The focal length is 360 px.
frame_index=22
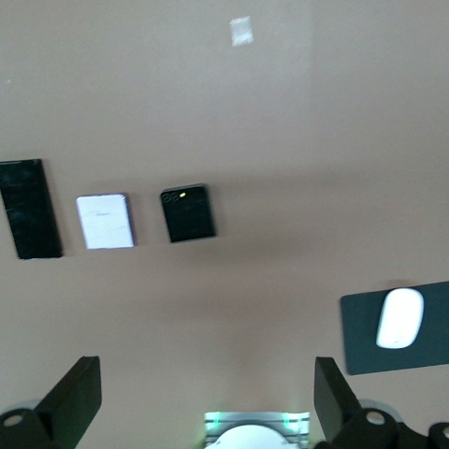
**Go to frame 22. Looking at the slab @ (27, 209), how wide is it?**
0.075 m.

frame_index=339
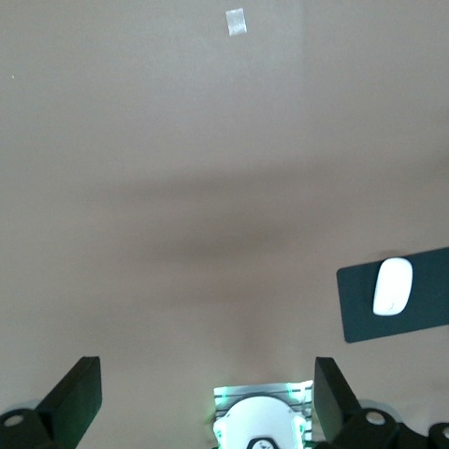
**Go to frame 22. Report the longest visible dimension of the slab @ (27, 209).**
0.155 m.

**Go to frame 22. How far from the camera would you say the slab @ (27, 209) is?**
0.549 m.

